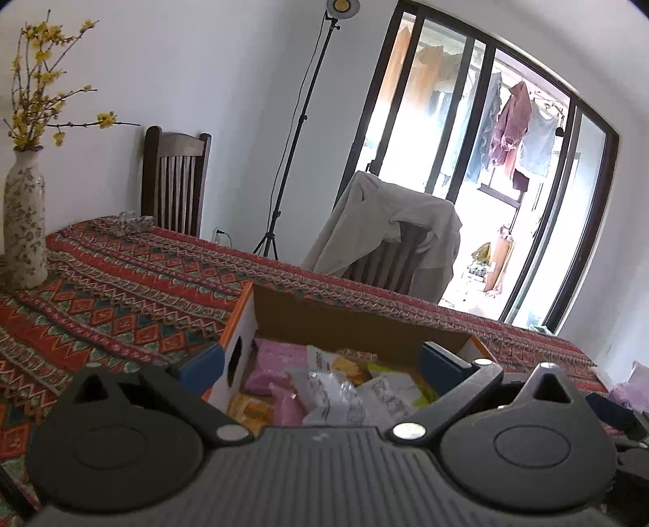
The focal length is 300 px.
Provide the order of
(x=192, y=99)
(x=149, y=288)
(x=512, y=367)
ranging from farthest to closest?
(x=192, y=99) → (x=512, y=367) → (x=149, y=288)

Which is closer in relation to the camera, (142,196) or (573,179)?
(142,196)

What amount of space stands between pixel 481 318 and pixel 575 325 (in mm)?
2471

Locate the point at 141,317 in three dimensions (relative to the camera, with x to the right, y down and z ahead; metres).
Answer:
(-0.229, 0.060, 0.332)

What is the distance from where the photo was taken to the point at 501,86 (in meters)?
2.054

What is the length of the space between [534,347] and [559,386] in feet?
2.319

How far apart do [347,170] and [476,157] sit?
123.7 centimetres

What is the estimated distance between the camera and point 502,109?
220.3 centimetres

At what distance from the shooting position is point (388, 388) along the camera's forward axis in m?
0.298

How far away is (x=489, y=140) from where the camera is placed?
2.213 metres

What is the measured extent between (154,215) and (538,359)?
102.6cm

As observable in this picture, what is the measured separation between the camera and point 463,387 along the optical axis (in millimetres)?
77

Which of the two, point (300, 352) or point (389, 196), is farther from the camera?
point (389, 196)

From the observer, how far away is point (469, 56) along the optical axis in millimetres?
1583

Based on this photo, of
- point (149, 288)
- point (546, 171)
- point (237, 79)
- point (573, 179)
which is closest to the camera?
point (149, 288)

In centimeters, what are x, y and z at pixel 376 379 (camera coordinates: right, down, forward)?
(5.9, 12.1, 31.8)

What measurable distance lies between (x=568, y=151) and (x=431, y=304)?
229.7 centimetres

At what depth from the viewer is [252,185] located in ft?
5.899

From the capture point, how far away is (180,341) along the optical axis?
12.66 inches

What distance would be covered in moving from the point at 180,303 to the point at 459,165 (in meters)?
1.997

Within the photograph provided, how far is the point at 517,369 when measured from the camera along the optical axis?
47.3 cm

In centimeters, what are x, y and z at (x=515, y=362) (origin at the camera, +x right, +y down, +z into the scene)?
(38.7, 18.6, 49.8)

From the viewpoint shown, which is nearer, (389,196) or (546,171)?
(389,196)
